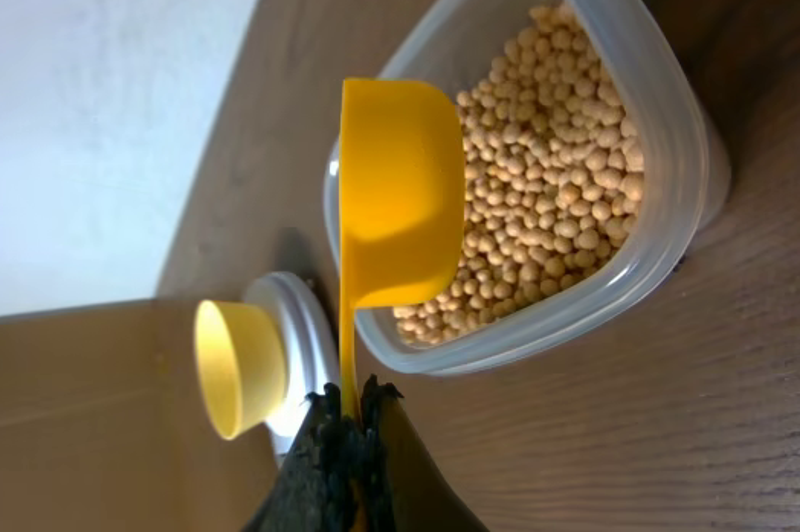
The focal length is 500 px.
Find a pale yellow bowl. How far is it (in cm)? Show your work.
Position in the image: (241, 365)
Edge pixels: (234, 303), (248, 429)
Size in the image = √((248 - 234)² + (429 - 303)²) = 127 px
True size ≈ 10.1 cm
Distance from the camera = focal length · true size / size in the image = 500 · 10.1 / 127 = 39.8 cm
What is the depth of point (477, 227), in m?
0.203
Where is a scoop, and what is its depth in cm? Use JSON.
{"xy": [411, 186], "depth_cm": 10.9}
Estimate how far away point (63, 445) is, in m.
1.014
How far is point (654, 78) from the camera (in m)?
0.115
